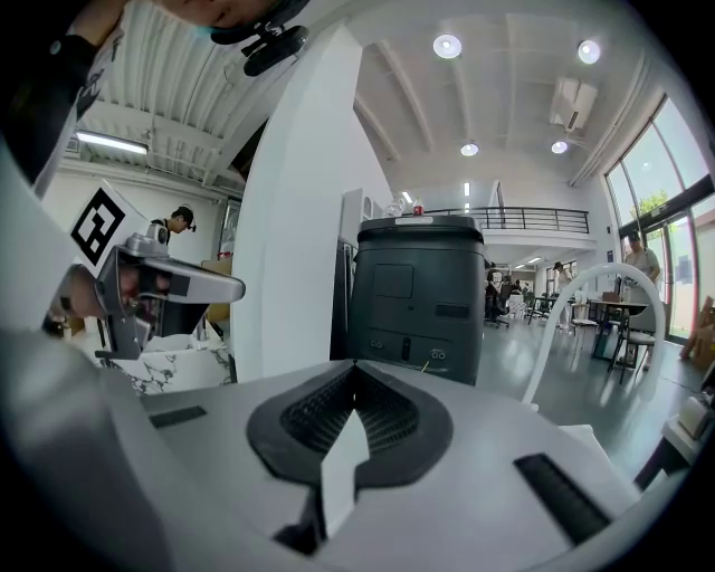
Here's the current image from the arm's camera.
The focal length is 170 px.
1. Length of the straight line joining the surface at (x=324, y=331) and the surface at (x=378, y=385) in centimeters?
46.5
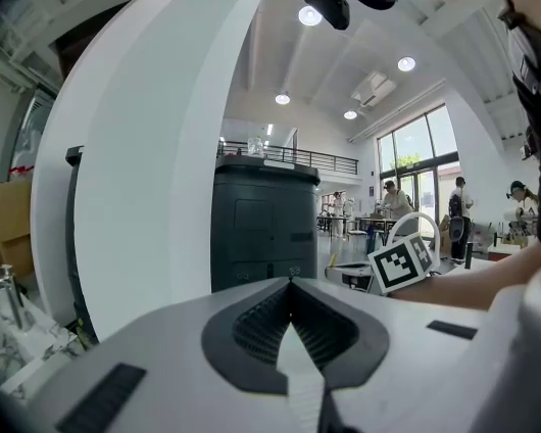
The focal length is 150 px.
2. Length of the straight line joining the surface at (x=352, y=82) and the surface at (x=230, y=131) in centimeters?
466.8
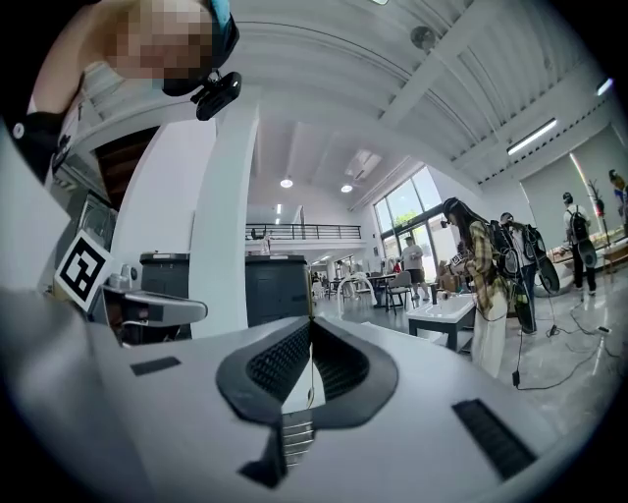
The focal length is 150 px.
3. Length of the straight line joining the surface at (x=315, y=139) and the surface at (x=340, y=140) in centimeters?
81.2
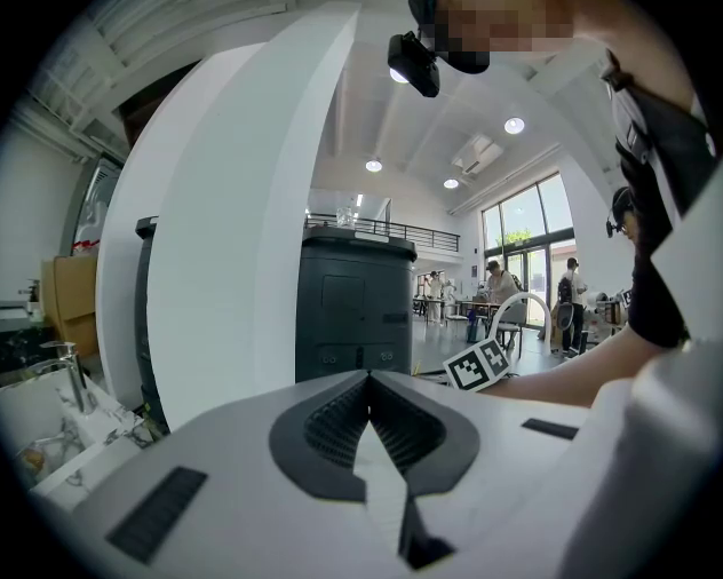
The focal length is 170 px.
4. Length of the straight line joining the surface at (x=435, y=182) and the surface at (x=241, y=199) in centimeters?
694.9
